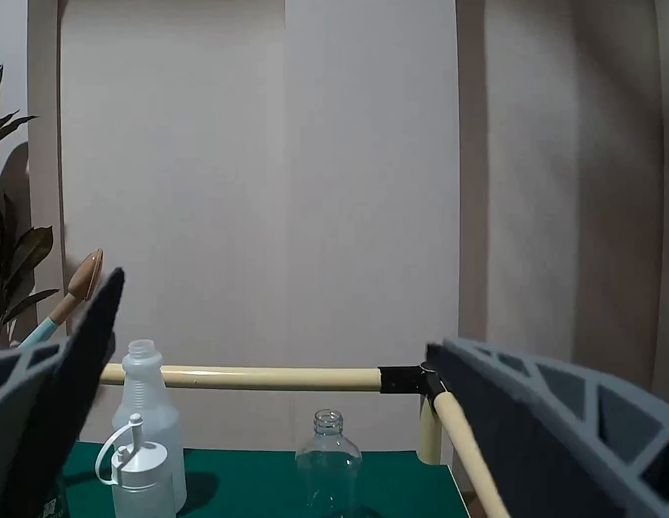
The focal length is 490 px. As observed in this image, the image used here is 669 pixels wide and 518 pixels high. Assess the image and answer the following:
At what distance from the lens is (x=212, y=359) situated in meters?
1.652

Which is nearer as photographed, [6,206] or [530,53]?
[6,206]

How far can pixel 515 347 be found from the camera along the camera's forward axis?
1713 millimetres

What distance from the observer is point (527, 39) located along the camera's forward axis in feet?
5.119

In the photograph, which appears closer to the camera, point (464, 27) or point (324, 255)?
point (324, 255)

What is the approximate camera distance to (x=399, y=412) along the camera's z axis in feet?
5.043

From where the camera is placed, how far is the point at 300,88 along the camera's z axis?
4.459ft

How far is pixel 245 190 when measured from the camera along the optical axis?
5.146ft

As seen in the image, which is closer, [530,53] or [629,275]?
[530,53]

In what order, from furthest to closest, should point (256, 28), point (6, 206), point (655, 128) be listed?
point (655, 128) > point (256, 28) > point (6, 206)

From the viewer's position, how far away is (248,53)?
1.499 metres

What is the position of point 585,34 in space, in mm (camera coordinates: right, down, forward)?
(868, -743, 1567)

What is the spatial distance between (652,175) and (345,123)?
1.109 meters

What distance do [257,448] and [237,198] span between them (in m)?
0.814

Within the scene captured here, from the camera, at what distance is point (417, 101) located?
138.3 cm

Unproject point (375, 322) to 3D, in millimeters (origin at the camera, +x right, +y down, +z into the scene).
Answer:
(125, 193, 1485)

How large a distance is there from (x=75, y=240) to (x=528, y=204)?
1.541 meters

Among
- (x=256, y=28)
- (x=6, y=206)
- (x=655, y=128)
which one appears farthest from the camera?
(x=655, y=128)

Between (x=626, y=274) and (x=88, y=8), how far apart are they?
2.064 meters

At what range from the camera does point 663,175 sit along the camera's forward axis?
1651mm

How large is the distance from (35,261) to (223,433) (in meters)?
0.807

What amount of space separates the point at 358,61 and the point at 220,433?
124.5 cm

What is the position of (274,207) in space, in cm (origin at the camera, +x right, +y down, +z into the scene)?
(-18.9, -16.2, 158.1)
